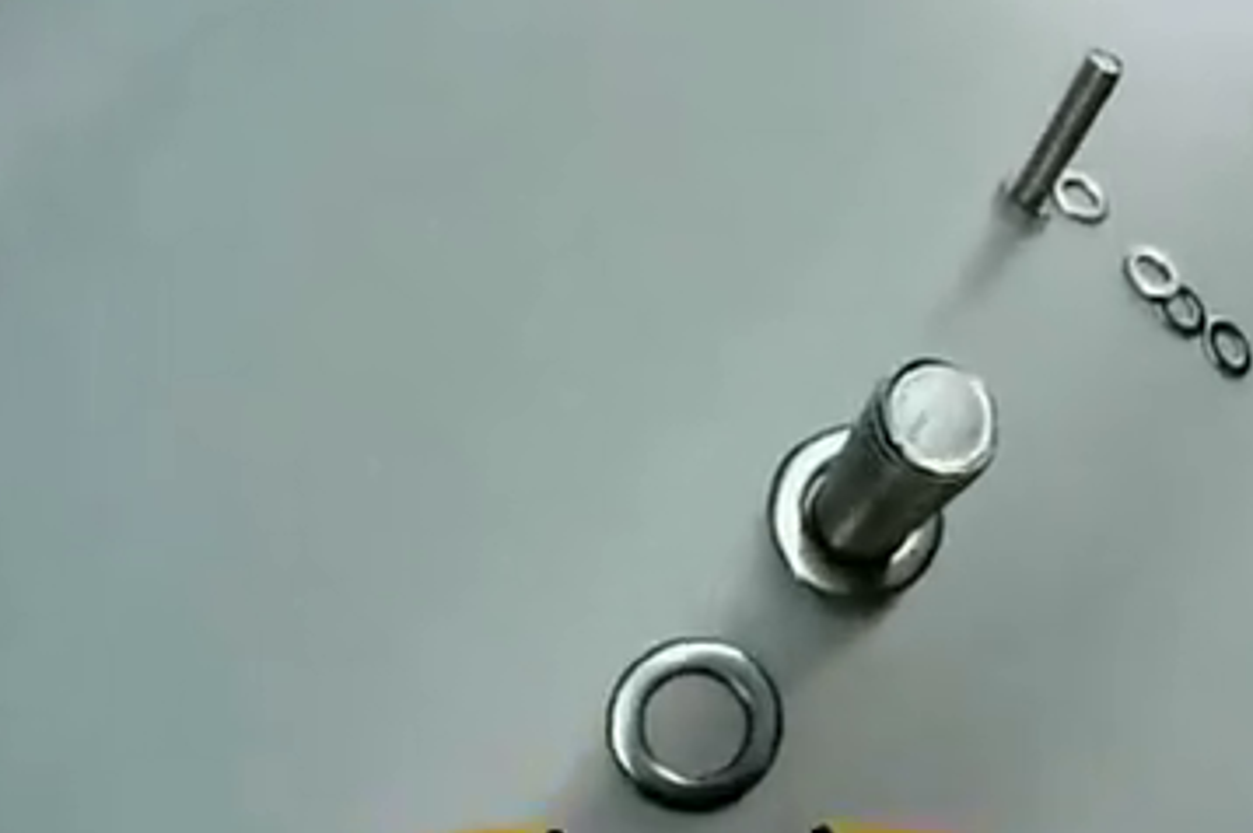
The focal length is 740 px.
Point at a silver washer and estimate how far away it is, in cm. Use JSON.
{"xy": [726, 666], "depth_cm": 15.2}
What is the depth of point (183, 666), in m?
0.153
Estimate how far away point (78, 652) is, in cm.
15.4
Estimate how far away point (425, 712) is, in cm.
15.1
